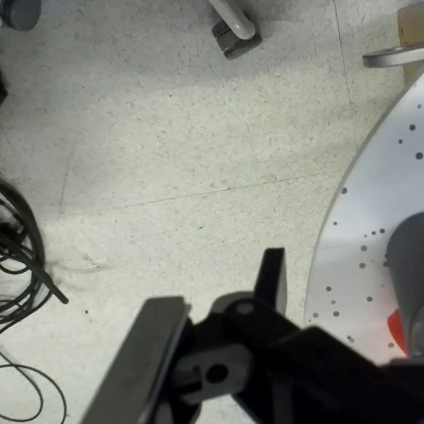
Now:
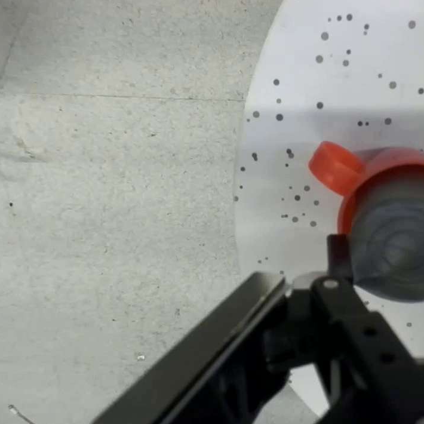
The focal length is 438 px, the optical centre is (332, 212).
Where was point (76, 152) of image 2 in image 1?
[136, 255]
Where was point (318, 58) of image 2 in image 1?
[360, 264]
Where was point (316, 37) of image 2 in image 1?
[355, 249]
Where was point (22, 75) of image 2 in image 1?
[78, 198]
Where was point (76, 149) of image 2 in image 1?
[135, 253]
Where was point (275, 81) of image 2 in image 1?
[326, 287]
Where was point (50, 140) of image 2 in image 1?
[111, 249]
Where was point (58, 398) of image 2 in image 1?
out of view
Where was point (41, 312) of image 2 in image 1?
hidden
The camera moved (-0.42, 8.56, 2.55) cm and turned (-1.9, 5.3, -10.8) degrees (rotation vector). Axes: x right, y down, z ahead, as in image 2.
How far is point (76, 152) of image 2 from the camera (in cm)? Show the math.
Same point in image 1: (136, 255)
Lens distortion: small
With the camera's turn undone = (136, 255) rotated by (1.9, -5.3, 10.8) degrees = (82, 199)
Shift in y = 199 - 152 = 47 px
Pixels from centre = 199 - 212 = -13 px
Depth = (focal length * move down - pixels from centre * move ahead) / shift = (438 * 8.56 - (-13) * 2.55) / 47 = (3749.28 - (-33.15)) / 47 = 3782.43 / 47 = 80.5 cm
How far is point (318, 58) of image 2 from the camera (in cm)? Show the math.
Same point in image 1: (360, 264)
Lens distortion: small
With the camera's turn undone = (360, 264) rotated by (1.9, -5.3, 10.8) degrees = (311, 250)
Shift in y = 250 - 58 = 192 px
Pixels from centre = 250 - 212 = 38 px
Depth = (focal length * move down - pixels from centre * move ahead) / shift = (438 * 8.56 - 38 * 2.55) / 192 = (3749.28 - 96.9) / 192 = 3652.38 / 192 = 19.0 cm
